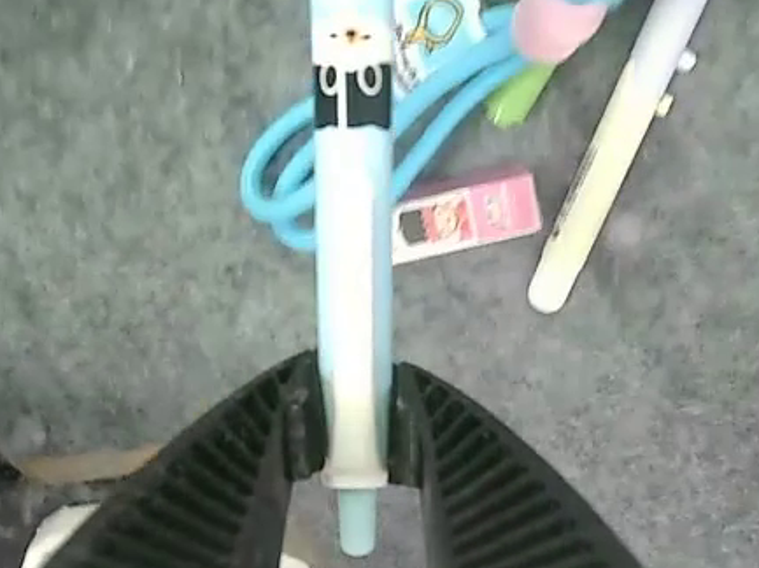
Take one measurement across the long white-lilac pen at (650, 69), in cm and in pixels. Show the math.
Physical size ≈ 1.2 cm
Edges: (628, 60), (671, 79)
Size in the image = √((671 − 628)² + (79 − 60)²) = 47 px
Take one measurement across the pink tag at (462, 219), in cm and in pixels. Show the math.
Physical size ≈ 1.8 cm
Edges: (454, 180), (469, 247)
Size in the image = √((469 − 454)² + (247 − 180)²) = 69 px
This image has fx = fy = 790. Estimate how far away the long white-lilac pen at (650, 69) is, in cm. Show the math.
Distance from the camera = focal length × physical size ÷ size in the image = 790 × 1.2 ÷ 47 = 20.2 cm
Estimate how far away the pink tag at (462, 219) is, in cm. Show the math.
Distance from the camera = focal length × physical size ÷ size in the image = 790 × 1.8 ÷ 69 = 20.6 cm
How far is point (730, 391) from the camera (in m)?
0.25
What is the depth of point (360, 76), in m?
0.11
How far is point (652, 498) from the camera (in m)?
0.26
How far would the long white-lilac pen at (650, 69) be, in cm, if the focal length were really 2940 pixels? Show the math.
Distance from the camera = focal length × physical size ÷ size in the image = 2940 × 1.2 ÷ 47 = 75.1 cm
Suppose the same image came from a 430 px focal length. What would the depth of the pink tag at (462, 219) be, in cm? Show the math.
Distance from the camera = focal length × physical size ÷ size in the image = 430 × 1.8 ÷ 69 = 11.2 cm
